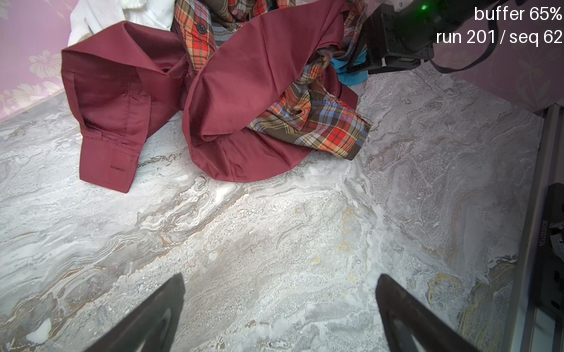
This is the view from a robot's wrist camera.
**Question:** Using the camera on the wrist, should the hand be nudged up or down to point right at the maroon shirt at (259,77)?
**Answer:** up

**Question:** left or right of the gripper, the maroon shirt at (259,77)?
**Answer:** left

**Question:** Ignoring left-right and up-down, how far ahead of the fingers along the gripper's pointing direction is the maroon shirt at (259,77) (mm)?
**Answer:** 223

